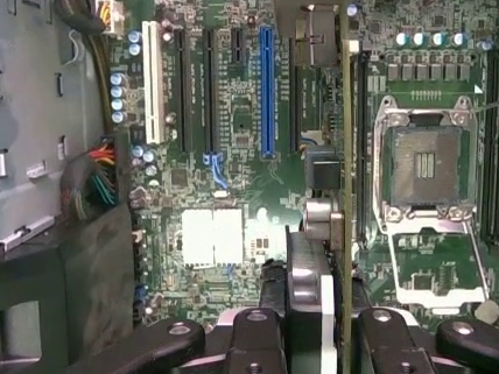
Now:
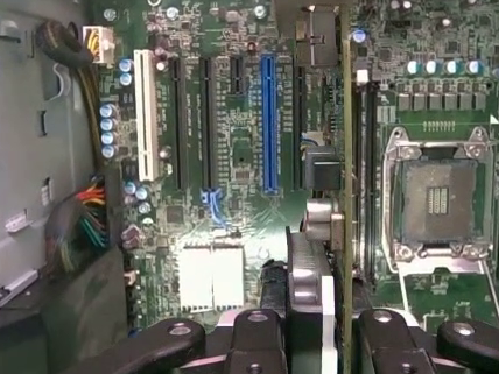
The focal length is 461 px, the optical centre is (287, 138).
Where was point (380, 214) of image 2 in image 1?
[371, 179]
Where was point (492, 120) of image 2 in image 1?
[476, 90]
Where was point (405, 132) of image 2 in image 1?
[394, 100]
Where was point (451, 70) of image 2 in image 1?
[437, 42]
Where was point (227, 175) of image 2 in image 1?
[228, 140]
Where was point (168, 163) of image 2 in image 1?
[173, 129]
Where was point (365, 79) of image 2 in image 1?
[356, 50]
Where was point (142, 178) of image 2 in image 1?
[149, 142]
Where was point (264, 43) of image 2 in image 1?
[262, 17]
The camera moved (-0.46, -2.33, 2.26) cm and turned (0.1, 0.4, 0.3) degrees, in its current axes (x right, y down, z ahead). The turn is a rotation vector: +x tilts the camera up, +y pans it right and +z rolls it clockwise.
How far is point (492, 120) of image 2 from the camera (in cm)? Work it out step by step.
In image 1: (476, 90)
Lens distortion: small
With the camera's turn undone = (476, 90) rotated by (-0.1, -0.4, -0.3) degrees = (472, 90)
Disparity in y = 90 - 120 = -30 px
Pixels from centre = 90 - 138 = -48 px
Depth = (focal length * move down - pixels from centre * move ahead) / disparity = (461 * (-2.33) - (-48) * 2.26) / (-30) = (-1074.13 - (-108.48)) / (-30) = -965.65 / (-30) = 32.2 cm
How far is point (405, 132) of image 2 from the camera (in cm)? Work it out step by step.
In image 1: (394, 100)
Lens distortion: small
With the camera's turn undone = (394, 100) rotated by (-0.1, -0.4, -0.3) degrees = (390, 100)
Disparity in y = 100 - 132 = -32 px
Pixels from centre = 100 - 138 = -38 px
Depth = (focal length * move down - pixels from centre * move ahead) / disparity = (461 * (-2.33) - (-38) * 2.26) / (-32) = (-1074.13 - (-85.88)) / (-32) = -988.25 / (-32) = 30.9 cm
